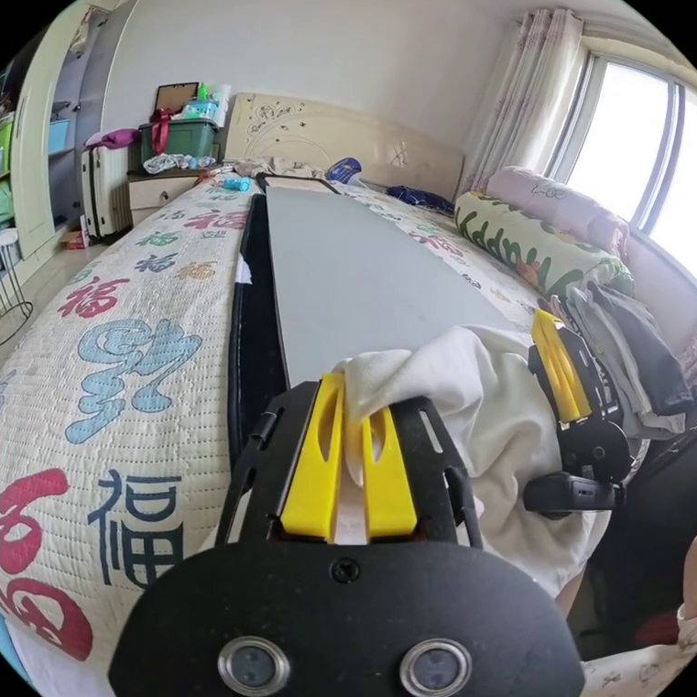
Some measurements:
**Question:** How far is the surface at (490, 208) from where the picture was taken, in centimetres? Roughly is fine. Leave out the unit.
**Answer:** 180

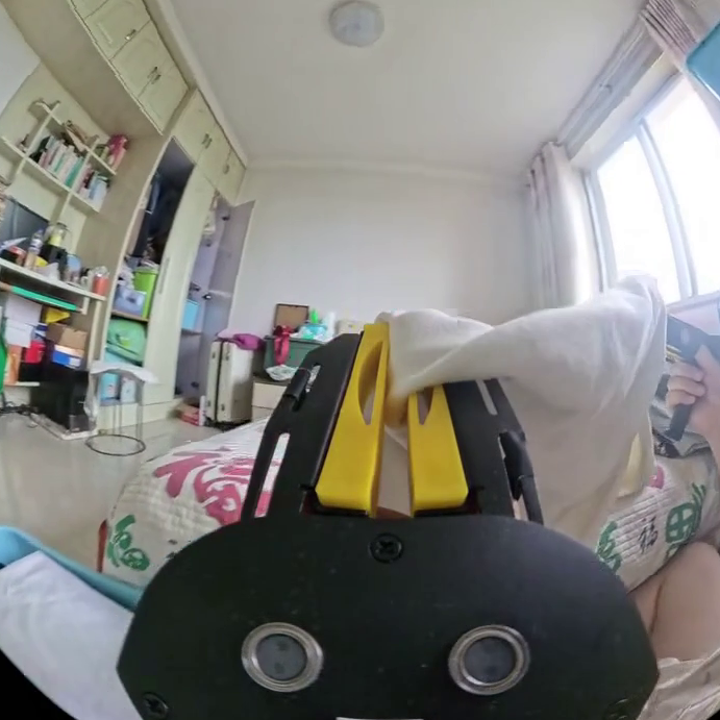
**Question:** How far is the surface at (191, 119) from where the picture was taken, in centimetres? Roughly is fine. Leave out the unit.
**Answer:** 288

